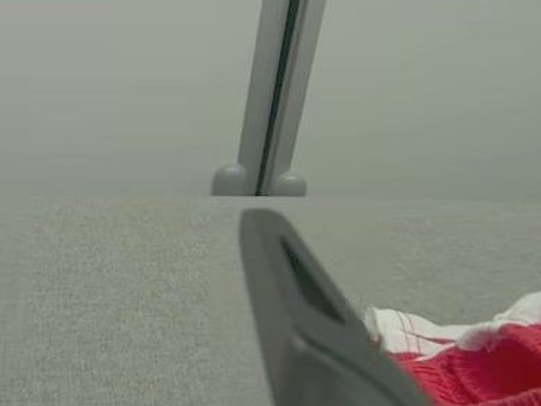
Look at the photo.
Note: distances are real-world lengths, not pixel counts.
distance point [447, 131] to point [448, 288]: 47.2 cm
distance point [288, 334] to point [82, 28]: 68.0 cm
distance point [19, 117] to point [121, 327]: 47.1 cm
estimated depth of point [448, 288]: 42.1 cm
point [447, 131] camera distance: 86.3 cm
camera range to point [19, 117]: 73.0 cm
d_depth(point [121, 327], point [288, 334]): 25.3 cm
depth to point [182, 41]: 74.0 cm
